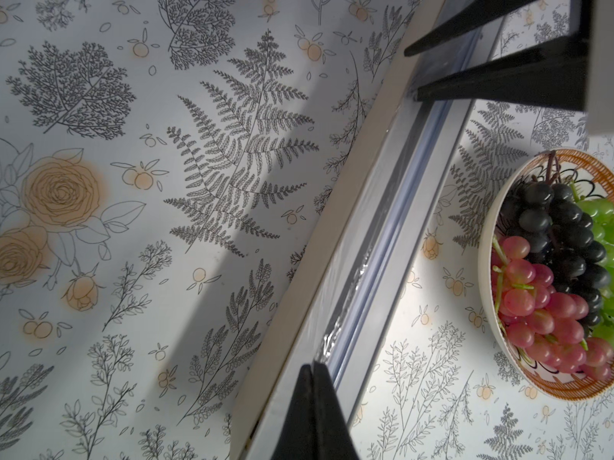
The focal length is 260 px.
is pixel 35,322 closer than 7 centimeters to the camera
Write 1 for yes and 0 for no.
0
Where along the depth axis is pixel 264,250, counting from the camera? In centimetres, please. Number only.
18.9
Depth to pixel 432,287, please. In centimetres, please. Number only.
22.5
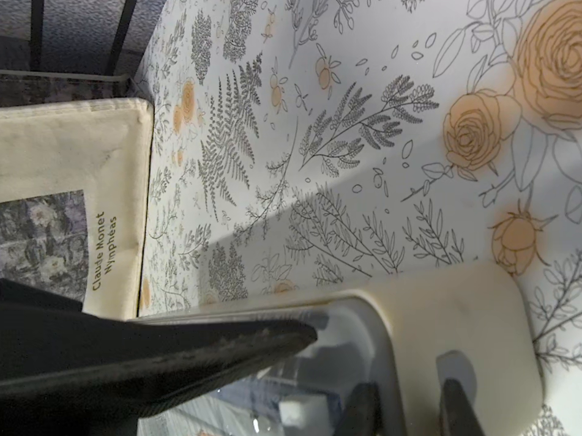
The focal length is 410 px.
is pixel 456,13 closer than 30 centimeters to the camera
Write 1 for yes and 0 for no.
1
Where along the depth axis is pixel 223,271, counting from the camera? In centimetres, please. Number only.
36.9
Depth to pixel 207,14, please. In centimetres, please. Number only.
37.8
